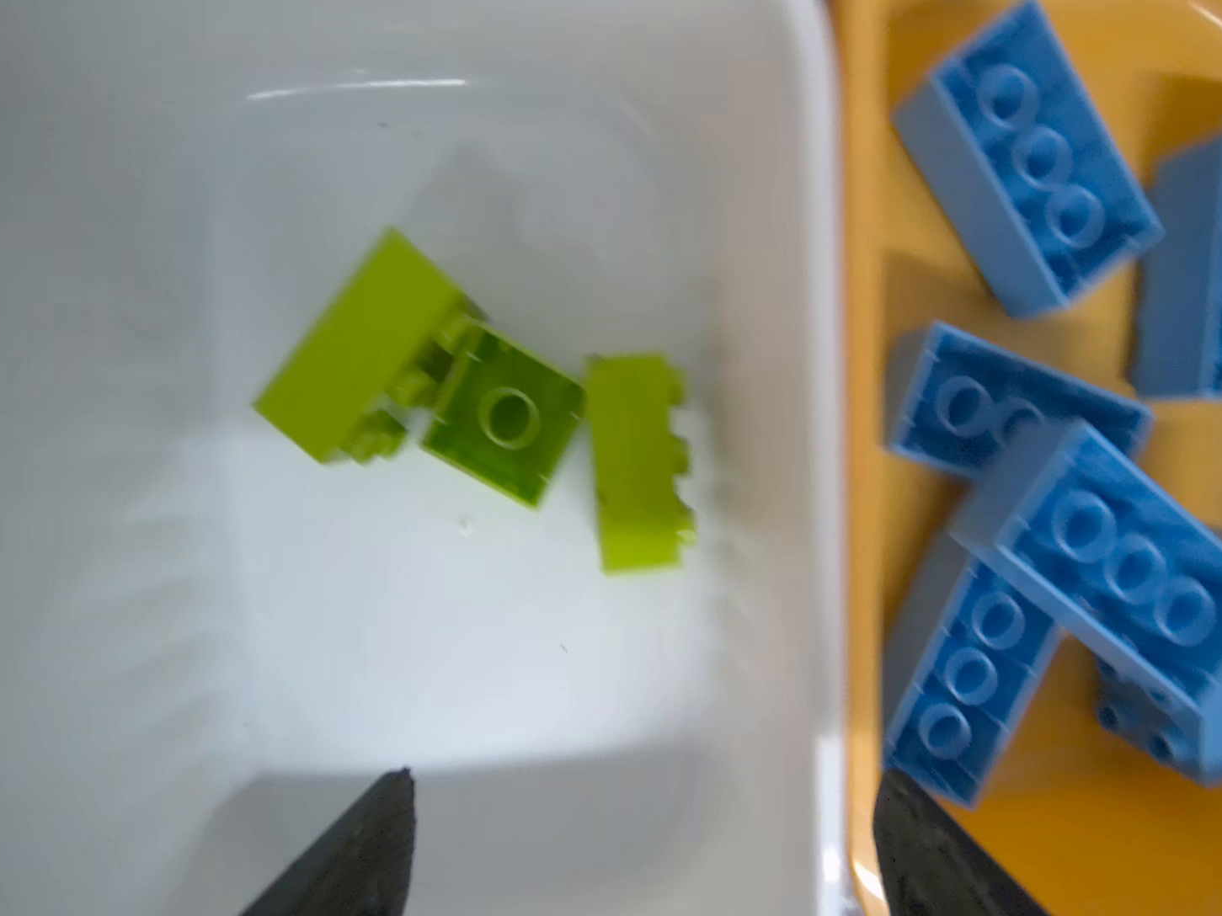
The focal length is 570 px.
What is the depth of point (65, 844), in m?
0.113
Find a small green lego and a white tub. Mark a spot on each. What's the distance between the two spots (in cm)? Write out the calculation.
Small green lego: pixel (632, 388), depth ≈ 13.0 cm
White tub: pixel (172, 626), depth ≈ 14.1 cm
Difference in the image plane ≈ 12.7 cm
Depth difference = 14.1 - 13.0 = 1.1 cm
Total distance = sqrt(difference in the image plane^2 + depth difference^2) = sqrt(12.7^2 + 1.1^2) = 12.7 cm
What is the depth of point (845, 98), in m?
0.096
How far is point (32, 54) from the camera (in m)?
0.107
